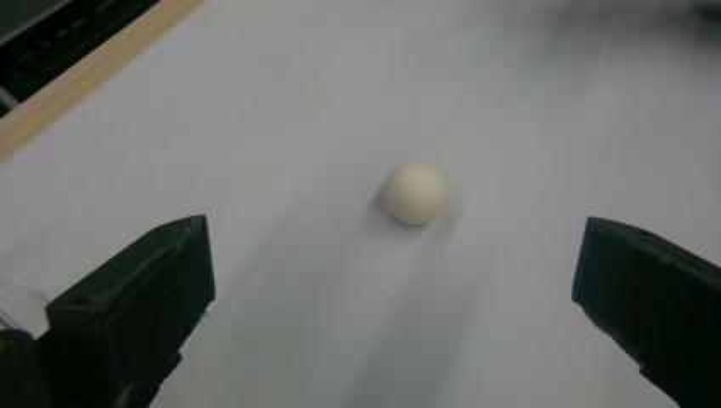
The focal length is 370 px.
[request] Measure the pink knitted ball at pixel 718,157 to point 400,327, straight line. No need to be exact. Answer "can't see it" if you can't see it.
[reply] can't see it
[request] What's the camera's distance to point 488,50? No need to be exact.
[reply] Maybe 33 cm.
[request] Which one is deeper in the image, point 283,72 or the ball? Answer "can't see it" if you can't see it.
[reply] Point 283,72 is further.
